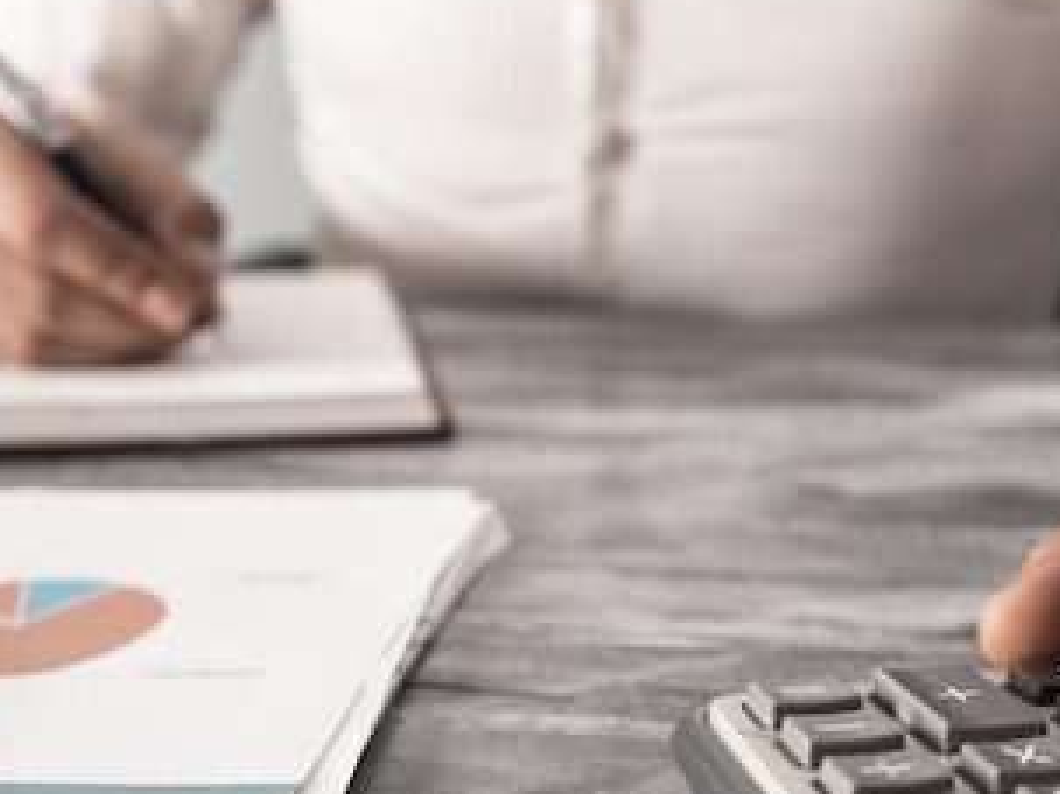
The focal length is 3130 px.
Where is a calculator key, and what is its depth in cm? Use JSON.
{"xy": [956, 704], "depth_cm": 41.7}
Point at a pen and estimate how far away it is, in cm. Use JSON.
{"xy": [33, 120], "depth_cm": 72.4}
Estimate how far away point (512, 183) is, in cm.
93.1
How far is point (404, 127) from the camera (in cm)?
94.0
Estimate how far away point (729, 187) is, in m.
0.922
